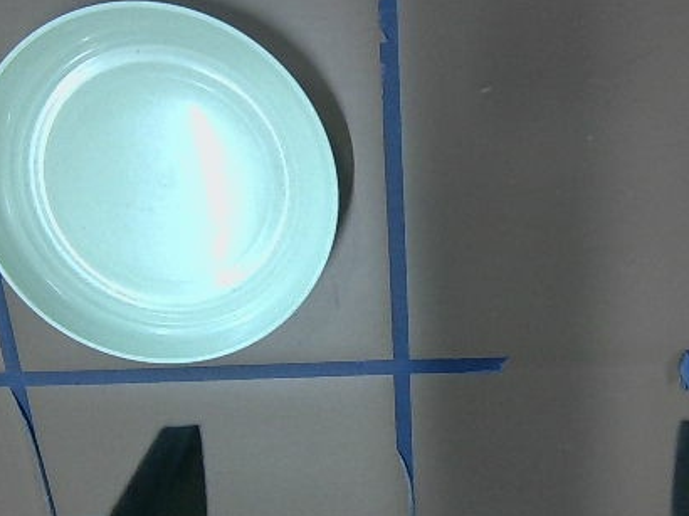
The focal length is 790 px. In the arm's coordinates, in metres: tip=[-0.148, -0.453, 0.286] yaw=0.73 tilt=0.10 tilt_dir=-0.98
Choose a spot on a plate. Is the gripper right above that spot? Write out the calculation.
Plate: at (153, 182)
Where the gripper would land: (420, 162)
Error right in the image: about -0.148 m
Error up in the image: about -0.008 m
Image right, in the arm's axes = (cos(yaw), sin(yaw)) = (cos(0.73), sin(0.73)) = (0.745, 0.667)
Image up, in the arm's axes = (-sin(yaw), cos(yaw)) = (-0.667, 0.745)
Move = error right * image right + error up * image up = -0.148 * (0.745, 0.667) + (-0.008) * (-0.667, 0.745) = (-0.105, -0.105) m
Target = tip + move = (-0.148, -0.453) + (-0.105, -0.105) = (-0.253, -0.558) m
Distance to move = sqrt((-0.105)^2 + (-0.105)^2) = 0.148 m
Lined up (within 0.02 m)? 0.148 >= 0.02, so no
